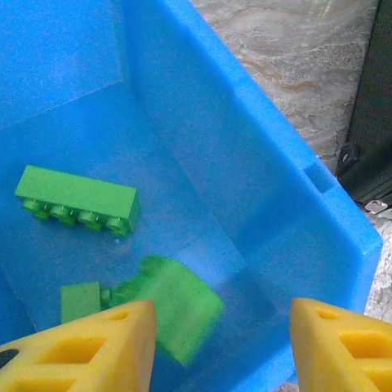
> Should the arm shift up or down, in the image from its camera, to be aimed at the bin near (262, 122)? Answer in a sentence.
Move up in the image.
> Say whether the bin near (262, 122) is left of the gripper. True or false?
False.
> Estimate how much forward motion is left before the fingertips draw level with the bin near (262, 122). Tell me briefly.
Approx. 5.3 cm.
